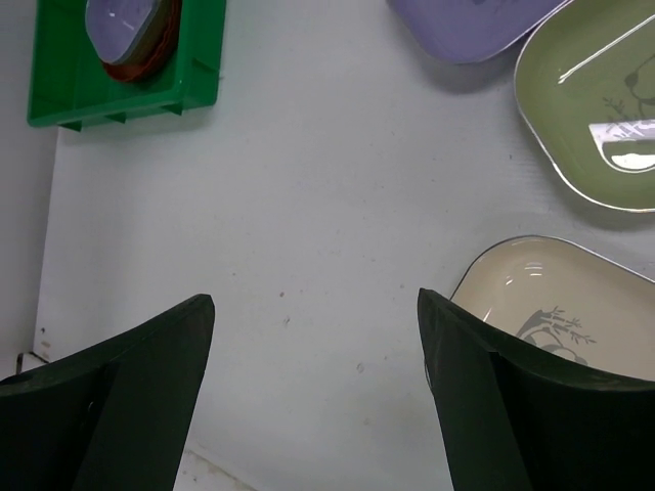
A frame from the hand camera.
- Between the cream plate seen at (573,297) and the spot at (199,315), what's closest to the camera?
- The spot at (199,315).
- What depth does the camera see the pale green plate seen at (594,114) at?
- About 10.6 inches.
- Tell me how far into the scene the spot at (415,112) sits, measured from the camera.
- About 13.4 inches.
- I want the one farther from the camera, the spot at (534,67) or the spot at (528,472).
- The spot at (534,67).
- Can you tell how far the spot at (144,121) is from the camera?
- About 21.5 inches.
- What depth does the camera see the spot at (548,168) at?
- About 11.2 inches.
